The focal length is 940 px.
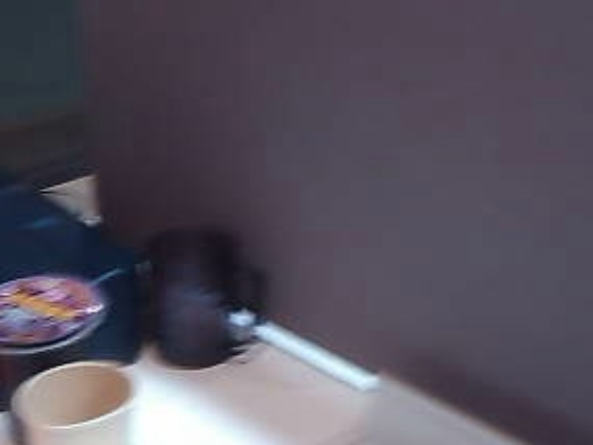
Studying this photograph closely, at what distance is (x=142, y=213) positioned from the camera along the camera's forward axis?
0.896 metres

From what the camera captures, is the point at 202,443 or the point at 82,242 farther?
the point at 82,242

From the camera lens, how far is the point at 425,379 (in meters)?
0.685

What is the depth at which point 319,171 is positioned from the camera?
70.2 centimetres

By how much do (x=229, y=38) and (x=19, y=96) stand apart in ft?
8.237

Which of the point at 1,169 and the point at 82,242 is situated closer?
the point at 82,242

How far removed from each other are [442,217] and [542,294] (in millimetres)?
81

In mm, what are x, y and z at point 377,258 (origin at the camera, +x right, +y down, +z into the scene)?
(57, 26, 686)

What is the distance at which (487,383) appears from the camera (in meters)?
0.643

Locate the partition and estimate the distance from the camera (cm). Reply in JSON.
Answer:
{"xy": [500, 198], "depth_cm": 59.5}

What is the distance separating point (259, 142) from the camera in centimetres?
74.2

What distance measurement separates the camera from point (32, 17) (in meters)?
3.036

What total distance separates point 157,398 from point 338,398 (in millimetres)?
142

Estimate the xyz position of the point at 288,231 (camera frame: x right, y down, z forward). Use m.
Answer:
(-0.007, 0.007, 0.748)

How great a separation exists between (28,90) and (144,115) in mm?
2389

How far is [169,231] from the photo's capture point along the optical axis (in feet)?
2.665

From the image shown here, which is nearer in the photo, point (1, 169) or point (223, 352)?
point (223, 352)

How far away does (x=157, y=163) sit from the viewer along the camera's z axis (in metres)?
0.853
